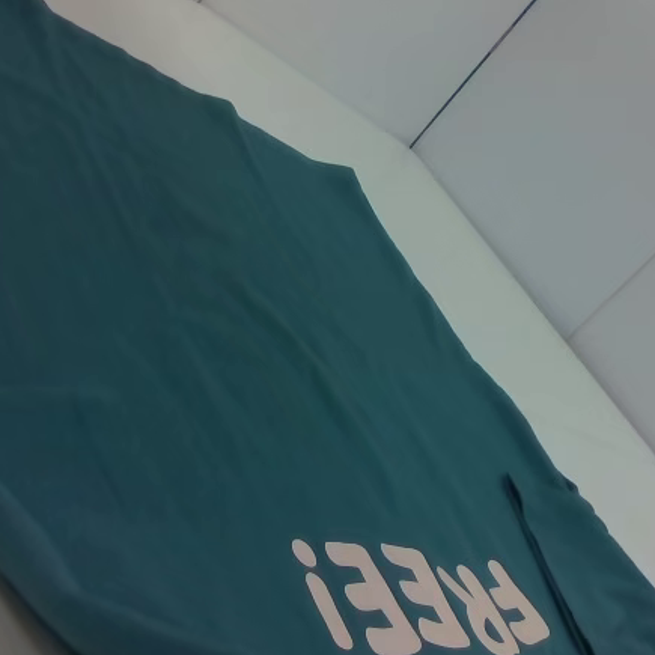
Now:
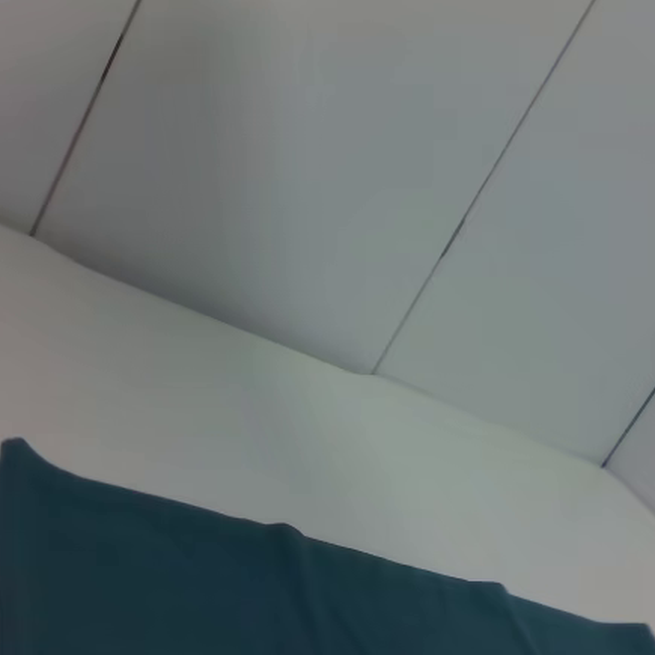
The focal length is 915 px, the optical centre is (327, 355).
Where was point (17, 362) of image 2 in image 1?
out of view
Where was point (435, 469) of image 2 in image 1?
[252, 94]
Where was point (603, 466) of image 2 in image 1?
[408, 146]
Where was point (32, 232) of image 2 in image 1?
out of view
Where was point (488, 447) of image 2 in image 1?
[306, 98]
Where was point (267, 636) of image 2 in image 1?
[70, 142]
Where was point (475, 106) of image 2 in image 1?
out of view
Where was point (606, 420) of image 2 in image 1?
[420, 101]
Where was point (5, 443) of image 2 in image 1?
out of view
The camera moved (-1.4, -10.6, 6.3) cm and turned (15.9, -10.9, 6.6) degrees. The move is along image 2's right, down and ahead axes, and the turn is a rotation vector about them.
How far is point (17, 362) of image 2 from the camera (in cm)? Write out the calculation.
In image 1: out of view, so can't triangulate
Depth by eye ≈ 61.5 cm
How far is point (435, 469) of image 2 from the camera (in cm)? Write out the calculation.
In image 1: (252, 94)
Lens distortion: small
Corrected for the turn = (252, 94) rotated by (-15.9, 10.9, -6.6) degrees = (413, 355)
Shift in y = 355 − 469 = -114 px
Pixels from centre = 355 − 355 = 0 px
Depth = (focal length × move down − pixels from centre × move ahead) ÷ shift = (915 × (-10.6) − 0 × 6.3) ÷ (-114) = (-9699 − 0) ÷ (-114) = -9699 ÷ (-114) = 85.1 cm
